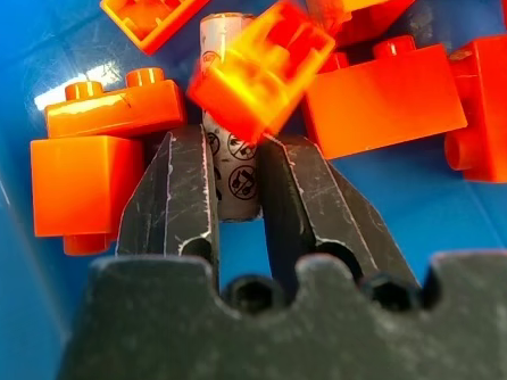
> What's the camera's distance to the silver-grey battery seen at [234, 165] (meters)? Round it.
0.11 m.
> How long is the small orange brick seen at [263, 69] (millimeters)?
28 mm.
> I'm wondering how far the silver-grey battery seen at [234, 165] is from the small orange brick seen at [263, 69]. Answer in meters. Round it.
0.03 m.
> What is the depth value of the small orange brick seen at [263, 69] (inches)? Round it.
3 in.
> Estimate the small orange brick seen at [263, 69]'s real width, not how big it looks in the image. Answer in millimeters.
16 mm.
